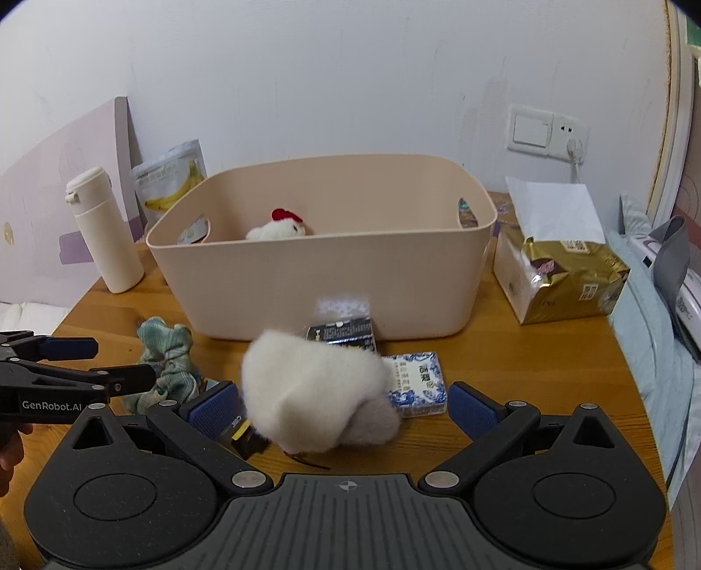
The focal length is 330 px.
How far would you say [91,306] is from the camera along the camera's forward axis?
37.2 cm

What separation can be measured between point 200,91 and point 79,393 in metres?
0.61

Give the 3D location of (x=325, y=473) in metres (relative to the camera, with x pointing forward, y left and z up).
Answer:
(0.202, 0.015, -0.112)

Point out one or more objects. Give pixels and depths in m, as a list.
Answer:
- gold tissue pack [561, 267]: 0.252 m
- dark packet [342, 331]: 0.246 m
- socket [548, 131]: 0.450 m
- green plaid scrunchie [169, 364]: 0.225 m
- blue-white box [419, 381]: 0.228 m
- beige plastic bin [324, 289]: 0.234 m

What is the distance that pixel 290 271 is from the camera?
8.79 inches

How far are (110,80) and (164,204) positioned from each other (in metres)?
0.44

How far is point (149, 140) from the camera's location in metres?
0.56

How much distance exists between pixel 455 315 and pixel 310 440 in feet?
0.50

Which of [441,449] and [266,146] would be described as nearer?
[441,449]

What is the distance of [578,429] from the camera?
0.07m

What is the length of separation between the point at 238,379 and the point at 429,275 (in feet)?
0.59

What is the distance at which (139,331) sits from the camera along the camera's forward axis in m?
0.23

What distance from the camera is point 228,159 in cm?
58.3

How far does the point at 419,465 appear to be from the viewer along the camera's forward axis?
0.661ft

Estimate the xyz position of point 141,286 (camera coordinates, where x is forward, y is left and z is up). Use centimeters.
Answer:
(39.5, 29.0, 3.1)

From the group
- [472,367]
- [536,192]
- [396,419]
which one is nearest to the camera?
[396,419]

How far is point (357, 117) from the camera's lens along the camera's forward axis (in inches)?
19.94

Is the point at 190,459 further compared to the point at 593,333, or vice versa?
the point at 593,333
